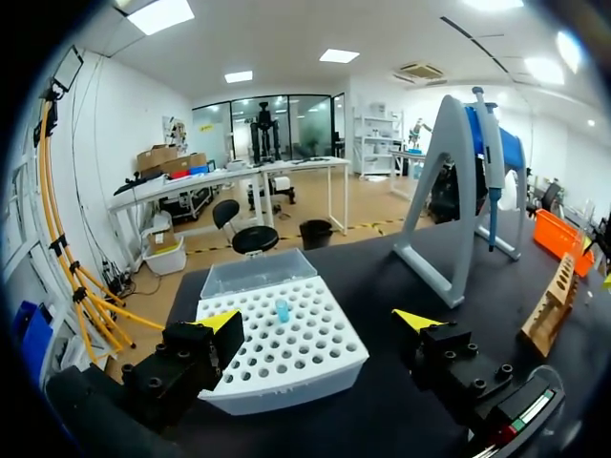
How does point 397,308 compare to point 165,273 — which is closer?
point 397,308

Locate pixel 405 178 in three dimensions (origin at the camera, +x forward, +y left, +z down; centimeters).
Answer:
(434.3, -212.7, -143.2)

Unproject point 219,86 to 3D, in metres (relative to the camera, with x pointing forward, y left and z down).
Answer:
(3.461, 2.347, -3.722)

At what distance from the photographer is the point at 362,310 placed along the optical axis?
0.242 metres

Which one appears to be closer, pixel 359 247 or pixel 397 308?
pixel 397 308

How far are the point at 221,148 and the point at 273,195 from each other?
3164 mm

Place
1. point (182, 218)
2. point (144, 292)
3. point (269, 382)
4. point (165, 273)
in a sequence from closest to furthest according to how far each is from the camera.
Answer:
point (269, 382) → point (144, 292) → point (165, 273) → point (182, 218)

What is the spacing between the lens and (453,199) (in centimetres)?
130.6

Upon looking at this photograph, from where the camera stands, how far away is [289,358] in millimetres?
124

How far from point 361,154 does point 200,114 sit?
4459 millimetres

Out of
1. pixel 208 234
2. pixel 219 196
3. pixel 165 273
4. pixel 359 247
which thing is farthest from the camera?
pixel 219 196

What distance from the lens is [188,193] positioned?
2.346 metres

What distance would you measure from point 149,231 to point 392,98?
552.1cm

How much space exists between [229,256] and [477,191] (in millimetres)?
2169

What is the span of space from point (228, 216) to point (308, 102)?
513.9 centimetres

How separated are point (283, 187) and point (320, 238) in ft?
5.464

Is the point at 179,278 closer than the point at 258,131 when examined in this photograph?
Yes

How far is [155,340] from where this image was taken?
0.885 metres

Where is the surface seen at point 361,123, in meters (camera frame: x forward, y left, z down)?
(4.013, -1.043, -2.642)

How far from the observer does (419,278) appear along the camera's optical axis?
289 mm

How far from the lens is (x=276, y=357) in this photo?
0.123 metres

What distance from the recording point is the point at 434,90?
341.8 centimetres

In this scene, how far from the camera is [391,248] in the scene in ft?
1.208
